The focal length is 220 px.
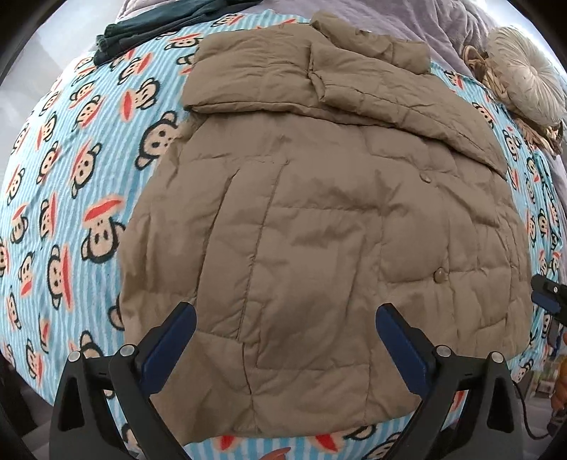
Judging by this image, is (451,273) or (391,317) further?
(451,273)

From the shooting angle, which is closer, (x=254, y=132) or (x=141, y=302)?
(x=141, y=302)

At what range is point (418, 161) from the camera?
19.1 centimetres

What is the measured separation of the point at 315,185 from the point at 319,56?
18.6 centimetres

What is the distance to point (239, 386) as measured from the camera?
13.4 centimetres

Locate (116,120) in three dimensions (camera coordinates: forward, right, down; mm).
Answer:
(195, -230, -165)

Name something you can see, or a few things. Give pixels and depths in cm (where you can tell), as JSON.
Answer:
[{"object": "tan jacket", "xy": [319, 230], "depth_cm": 15.8}, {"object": "monkey-print blanket", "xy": [63, 184]}, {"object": "dark garment", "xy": [152, 28]}]

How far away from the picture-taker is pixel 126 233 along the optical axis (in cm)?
12.2

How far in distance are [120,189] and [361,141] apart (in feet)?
0.845

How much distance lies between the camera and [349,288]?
153 mm

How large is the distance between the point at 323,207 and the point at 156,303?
5.51 inches

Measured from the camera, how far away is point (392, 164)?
18.0 cm

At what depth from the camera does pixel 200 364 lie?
0.413 feet

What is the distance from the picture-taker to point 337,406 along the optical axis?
13.5 cm

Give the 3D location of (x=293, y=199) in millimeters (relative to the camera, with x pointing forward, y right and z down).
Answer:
(161, 7, -31)

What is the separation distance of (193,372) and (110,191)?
0.675 feet

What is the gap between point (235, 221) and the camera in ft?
0.493

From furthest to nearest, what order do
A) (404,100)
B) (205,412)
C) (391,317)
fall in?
1. (404,100)
2. (205,412)
3. (391,317)
